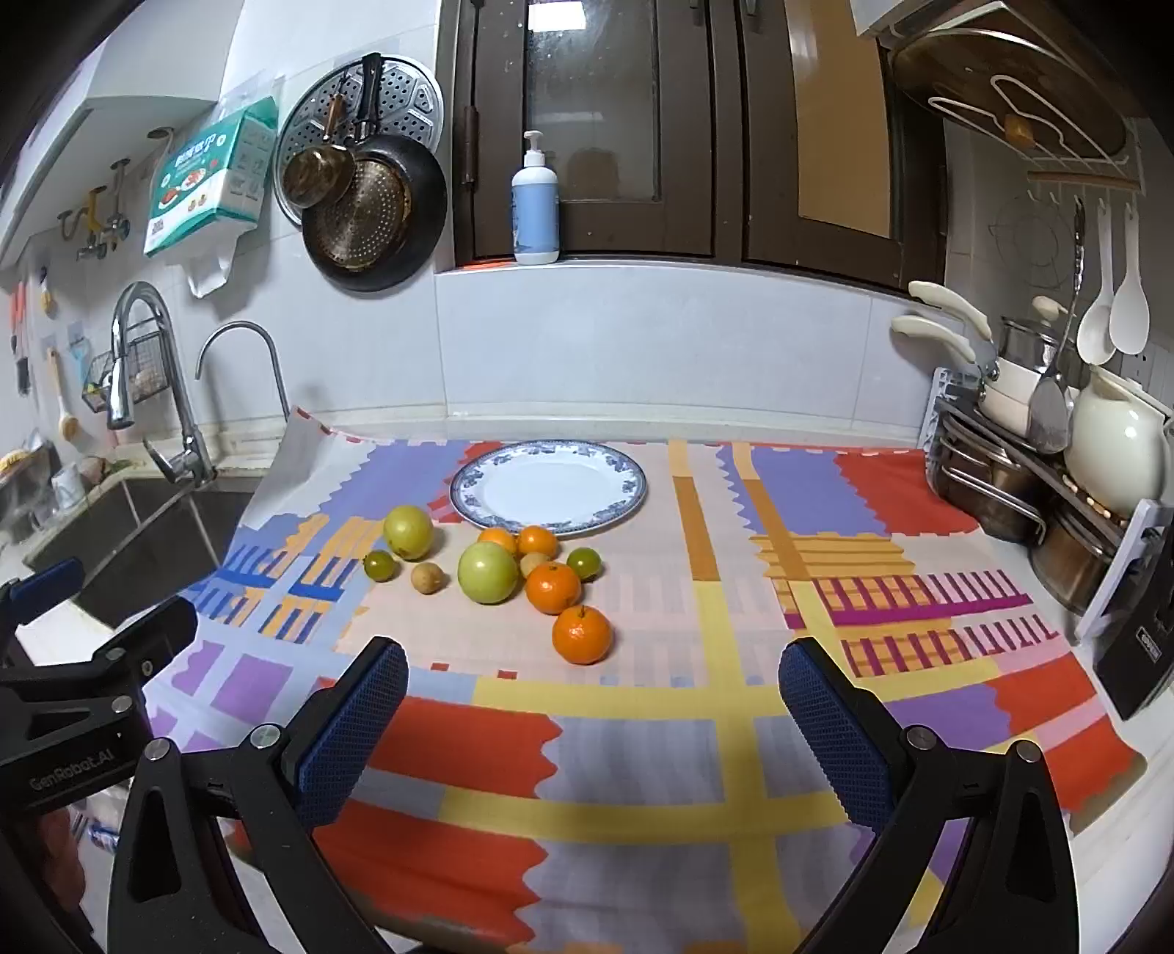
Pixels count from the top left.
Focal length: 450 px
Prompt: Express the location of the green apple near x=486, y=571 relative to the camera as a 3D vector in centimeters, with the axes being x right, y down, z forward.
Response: (-8.2, 5.1, 33.7)

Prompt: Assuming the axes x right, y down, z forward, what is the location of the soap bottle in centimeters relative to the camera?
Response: (-7.1, -39.5, 45.1)

